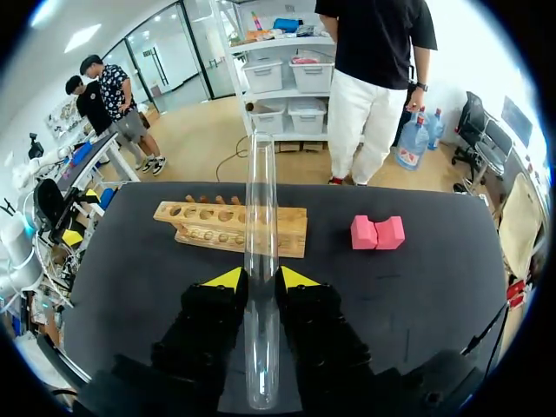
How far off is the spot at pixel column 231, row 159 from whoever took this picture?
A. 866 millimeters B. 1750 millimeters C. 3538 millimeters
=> B
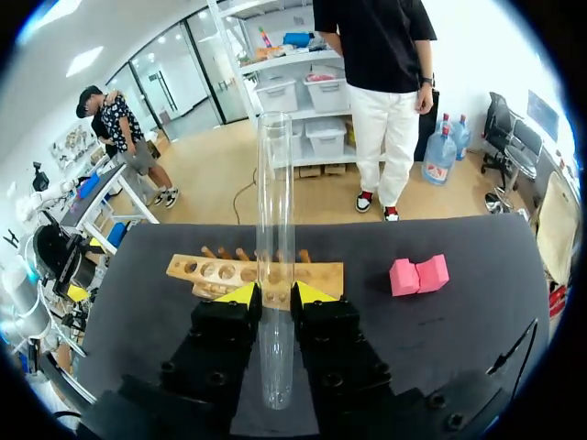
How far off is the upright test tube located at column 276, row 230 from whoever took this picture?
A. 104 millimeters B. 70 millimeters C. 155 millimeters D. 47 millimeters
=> A
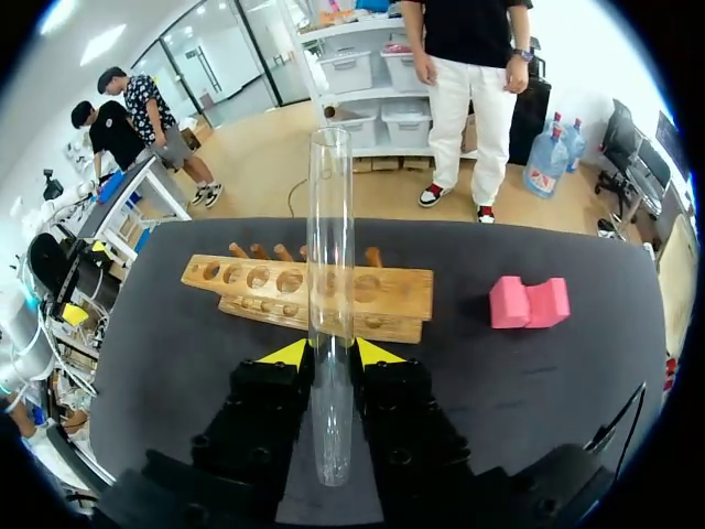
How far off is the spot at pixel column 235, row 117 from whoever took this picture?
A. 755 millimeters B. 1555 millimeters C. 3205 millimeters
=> C
